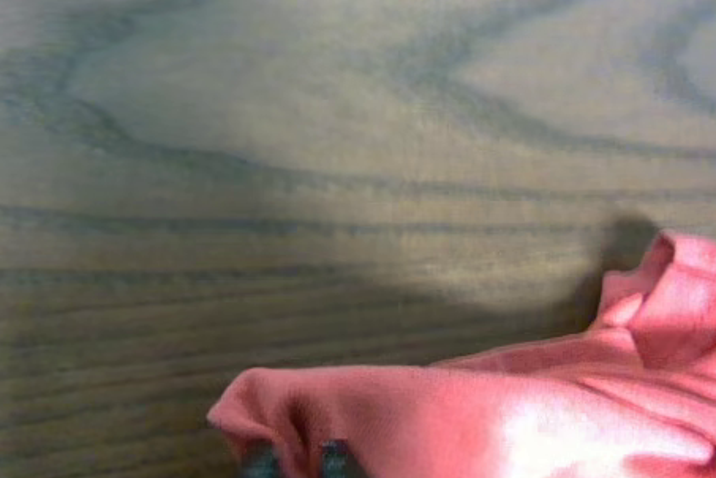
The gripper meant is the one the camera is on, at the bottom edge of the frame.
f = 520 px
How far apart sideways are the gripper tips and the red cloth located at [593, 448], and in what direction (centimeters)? Right 7.1 cm.
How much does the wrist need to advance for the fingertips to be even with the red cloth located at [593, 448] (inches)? 0.8 in.
